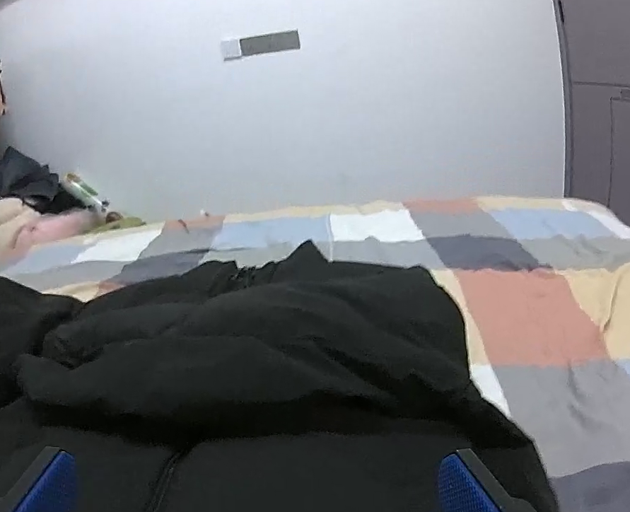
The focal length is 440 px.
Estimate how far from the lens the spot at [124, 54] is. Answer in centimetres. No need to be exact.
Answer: Maybe 178 cm.
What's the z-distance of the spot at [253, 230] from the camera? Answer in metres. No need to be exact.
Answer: The depth is 0.97 m.
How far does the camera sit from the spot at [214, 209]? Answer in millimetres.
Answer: I'd say 2047 mm.
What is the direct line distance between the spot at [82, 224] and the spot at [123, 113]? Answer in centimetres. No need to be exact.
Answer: Estimated: 57 cm.
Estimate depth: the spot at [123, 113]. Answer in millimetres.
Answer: Roughly 1877 mm from the viewpoint.
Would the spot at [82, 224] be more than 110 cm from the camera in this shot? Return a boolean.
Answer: true
